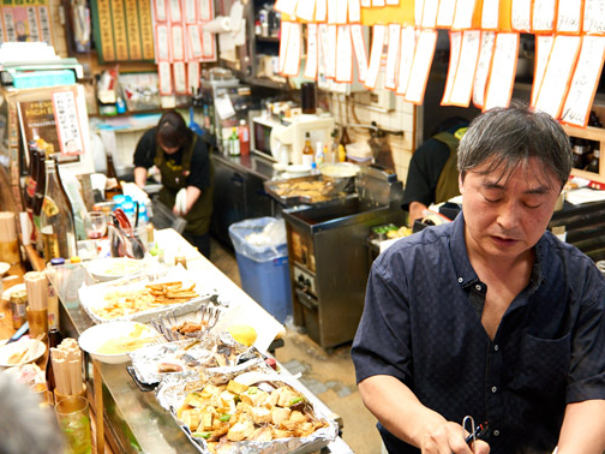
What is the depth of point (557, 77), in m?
2.832
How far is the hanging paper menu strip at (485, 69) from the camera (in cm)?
323.0
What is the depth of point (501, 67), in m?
3.131
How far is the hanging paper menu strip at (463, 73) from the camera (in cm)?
332.4
